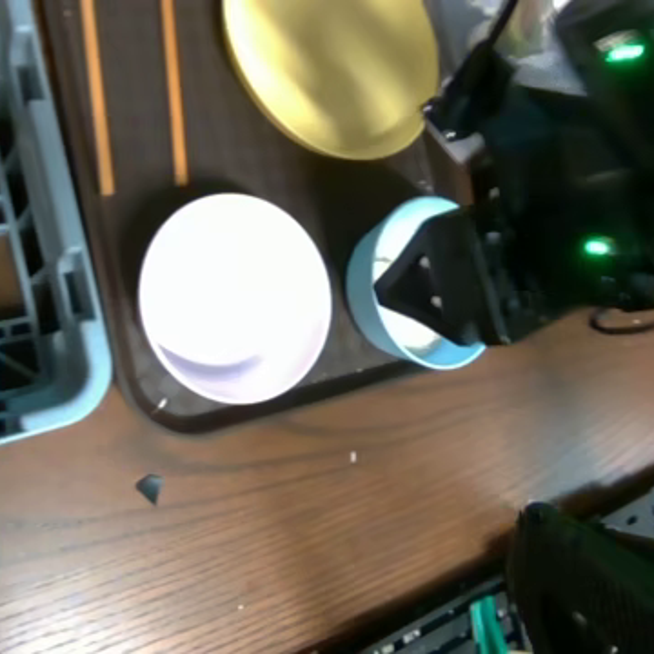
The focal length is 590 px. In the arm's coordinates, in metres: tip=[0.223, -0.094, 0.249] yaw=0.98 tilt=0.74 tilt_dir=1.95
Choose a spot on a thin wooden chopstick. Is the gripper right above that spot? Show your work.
Thin wooden chopstick: at (102, 160)
Going straight down, the gripper lands at: (23, 442)
Gap right in the image ≈ 0.035 m
Gap up in the image ≈ 0.165 m
Image right, in the arm's axes = (cos(yaw), sin(yaw)) = (cos(0.98), sin(0.98)) = (0.557, 0.830)
Image up, in the arm's axes = (-sin(yaw), cos(yaw)) = (-0.830, 0.557)
Move = gap right × image right + gap up × image up = 0.035 × (0.557, 0.830) + 0.165 × (-0.830, 0.557) = (-0.117, 0.121) m
New position = tip + move = (0.223, -0.094) + (-0.117, 0.121) = (0.106, 0.027) m
Length of the move = √((-0.117)² + 0.121²) = 0.168 m
Lined up (within 0.02 m)? 0.168 ≥ 0.02, so no
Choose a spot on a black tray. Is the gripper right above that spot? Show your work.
Black tray: at (336, 193)
Going straight down, the gripper lands at: (23, 442)
Gap right in the image ≈ 0.206 m
Gap up in the image ≈ 0.176 m
Image right, in the arm's axes = (cos(yaw), sin(yaw)) = (cos(0.98), sin(0.98)) = (0.557, 0.830)
Image up, in the arm's axes = (-sin(yaw), cos(yaw)) = (-0.830, 0.557)
Move = gap right × image right + gap up × image up = 0.206 × (0.557, 0.830) + 0.176 × (-0.830, 0.557) = (-0.031, 0.269) m
New position = tip + move = (0.223, -0.094) + (-0.031, 0.269) = (0.192, 0.175) m
Length of the move = √((-0.031)² + 0.269²) = 0.271 m
Lined up (within 0.02 m)? 0.271 ≥ 0.02, so no
